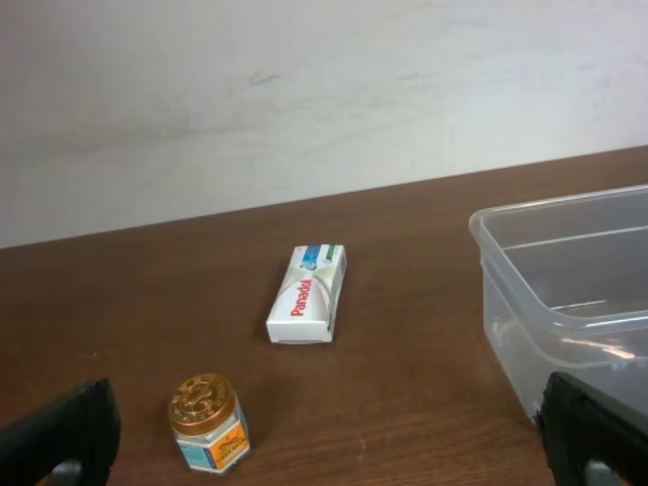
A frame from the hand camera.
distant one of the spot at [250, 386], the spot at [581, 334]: the spot at [250, 386]
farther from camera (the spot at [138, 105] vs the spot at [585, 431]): the spot at [138, 105]
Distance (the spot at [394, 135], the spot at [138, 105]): 33.2cm
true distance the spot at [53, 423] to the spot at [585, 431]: 9.4cm
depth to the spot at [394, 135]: 59.0cm
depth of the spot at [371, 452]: 26.9cm
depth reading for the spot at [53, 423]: 7.5cm
